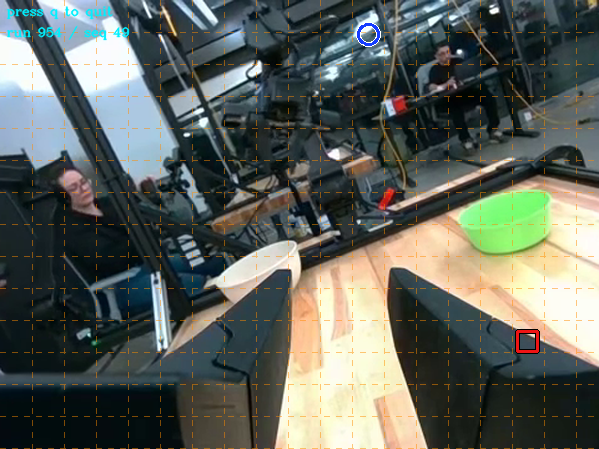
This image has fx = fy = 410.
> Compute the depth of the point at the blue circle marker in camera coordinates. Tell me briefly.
About 3.94m.
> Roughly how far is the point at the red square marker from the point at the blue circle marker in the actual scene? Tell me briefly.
Around 4.35m, point to point.
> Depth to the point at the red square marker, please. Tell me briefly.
Maybe 0.07m.
